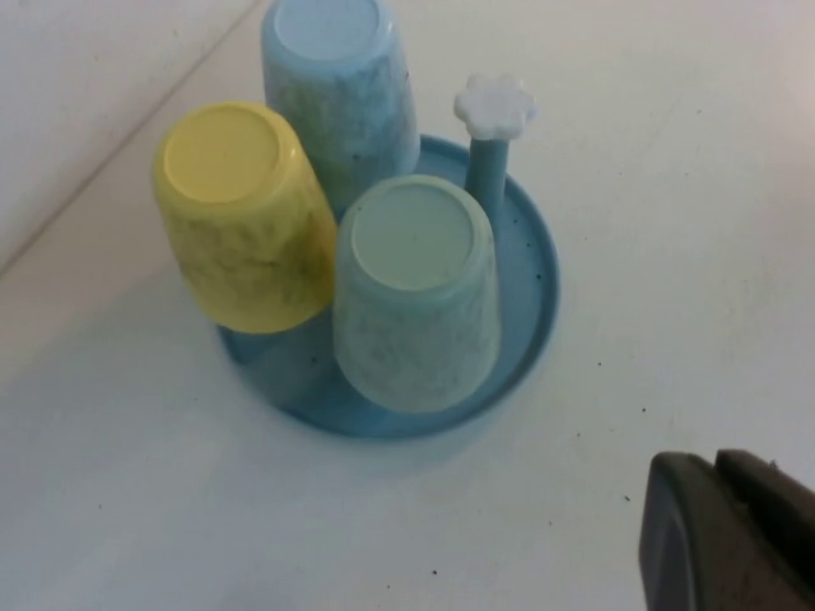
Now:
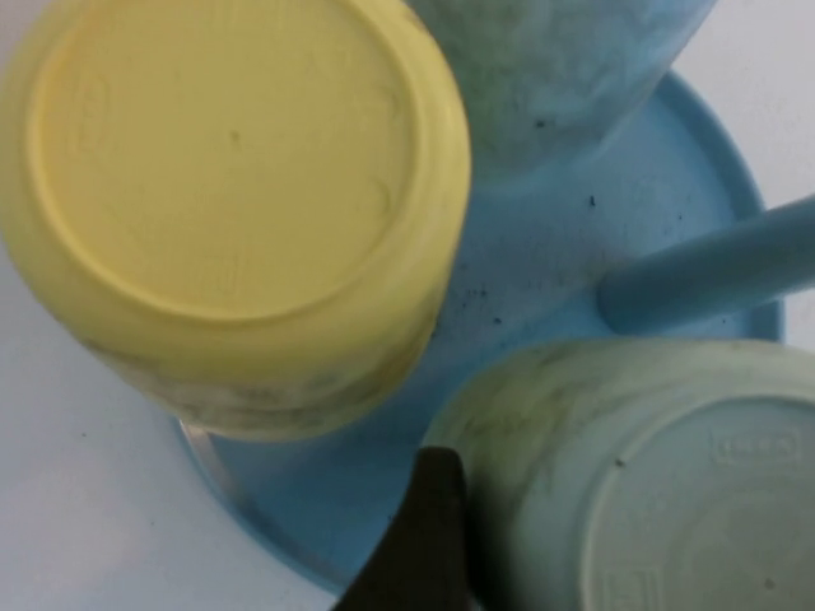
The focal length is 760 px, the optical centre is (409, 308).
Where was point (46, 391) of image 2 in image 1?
[175, 389]
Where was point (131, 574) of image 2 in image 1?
[236, 470]
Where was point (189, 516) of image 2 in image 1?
[260, 433]
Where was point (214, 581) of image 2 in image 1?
[281, 463]
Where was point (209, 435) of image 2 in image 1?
[263, 390]
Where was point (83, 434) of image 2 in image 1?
[197, 405]
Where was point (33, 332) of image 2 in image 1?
[163, 362]
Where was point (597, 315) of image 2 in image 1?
hidden
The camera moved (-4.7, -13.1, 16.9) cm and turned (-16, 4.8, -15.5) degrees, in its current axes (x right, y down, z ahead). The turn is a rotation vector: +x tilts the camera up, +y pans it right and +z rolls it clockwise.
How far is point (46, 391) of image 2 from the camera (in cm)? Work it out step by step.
Same point in image 1: (175, 389)
Lens distortion: small
Corrected for the turn = (175, 389) rotated by (16, -4.8, 15.5) degrees = (113, 98)
Parallax in y = 98 − 391 = -293 px
Pixels from centre = 98 − 308 = -210 px
Depth = (focal length × move down − pixels from centre × move ahead) / parallax = (760 × (-13.1) − (-210) × 16.9) / (-293) = (-9956 − (-3549)) / (-293) = -6407 / (-293) = 21.9 cm
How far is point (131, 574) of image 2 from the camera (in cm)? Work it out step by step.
Same point in image 1: (236, 470)
Lens distortion: small
Corrected for the turn = (236, 470) rotated by (16, -4.8, 15.5) degrees = (161, 198)
Parallax in y = 198 − 574 = -376 px
Pixels from centre = 198 − 308 = -110 px
Depth = (focal length × move down − pixels from centre × move ahead) / parallax = (760 × (-13.1) − (-110) × 16.9) / (-376) = (-9956 − (-1859)) / (-376) = -8097 / (-376) = 21.5 cm
